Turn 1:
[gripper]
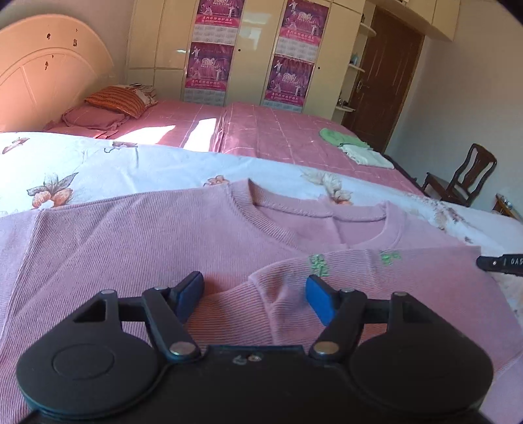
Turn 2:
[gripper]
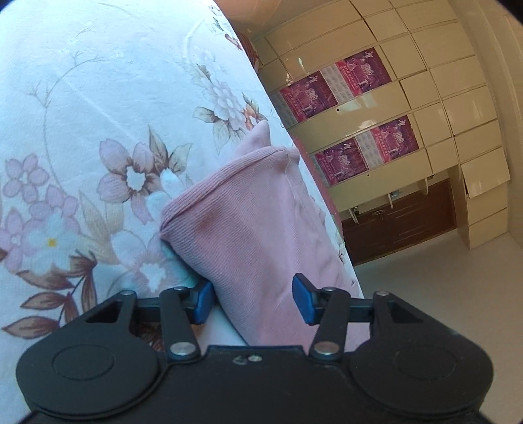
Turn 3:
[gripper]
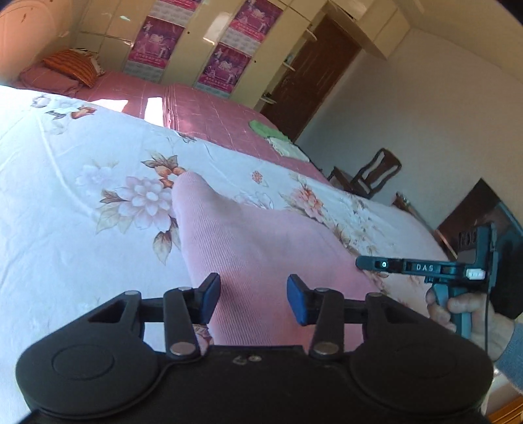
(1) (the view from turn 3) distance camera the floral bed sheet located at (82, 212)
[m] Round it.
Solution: 0.19m
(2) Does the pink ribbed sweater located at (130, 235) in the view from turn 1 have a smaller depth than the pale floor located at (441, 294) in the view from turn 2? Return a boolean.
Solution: True
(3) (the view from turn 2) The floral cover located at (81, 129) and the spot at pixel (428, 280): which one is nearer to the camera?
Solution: The floral cover located at (81, 129)
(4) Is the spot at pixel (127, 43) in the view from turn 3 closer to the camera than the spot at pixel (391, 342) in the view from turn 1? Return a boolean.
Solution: False
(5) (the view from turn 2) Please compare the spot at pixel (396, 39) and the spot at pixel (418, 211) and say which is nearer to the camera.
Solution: The spot at pixel (396, 39)
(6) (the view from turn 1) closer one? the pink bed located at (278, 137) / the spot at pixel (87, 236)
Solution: The spot at pixel (87, 236)
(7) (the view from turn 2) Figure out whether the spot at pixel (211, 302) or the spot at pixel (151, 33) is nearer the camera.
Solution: The spot at pixel (211, 302)
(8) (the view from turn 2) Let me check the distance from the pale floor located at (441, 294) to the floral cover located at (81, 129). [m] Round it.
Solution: 3.24m
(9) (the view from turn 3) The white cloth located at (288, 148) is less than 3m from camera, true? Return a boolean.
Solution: True
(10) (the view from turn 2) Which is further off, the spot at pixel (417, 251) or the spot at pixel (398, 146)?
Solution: The spot at pixel (417, 251)
